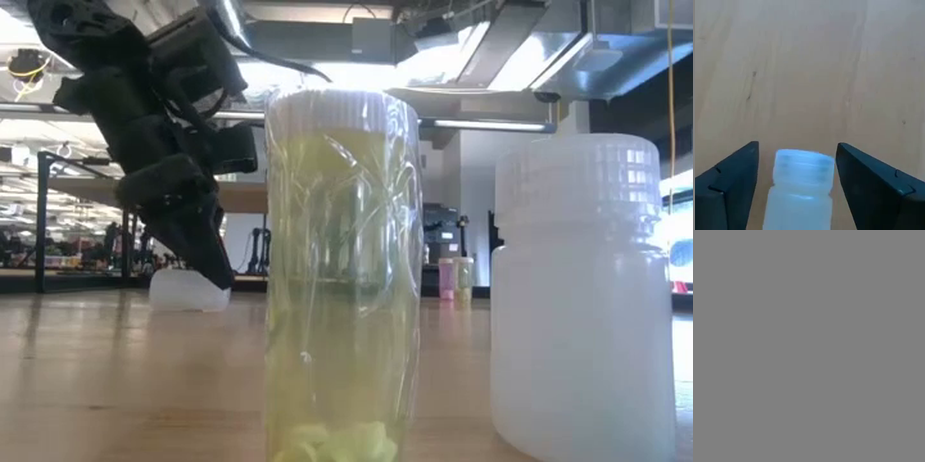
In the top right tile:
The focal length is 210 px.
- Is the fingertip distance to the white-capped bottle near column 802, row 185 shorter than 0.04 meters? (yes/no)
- Yes.
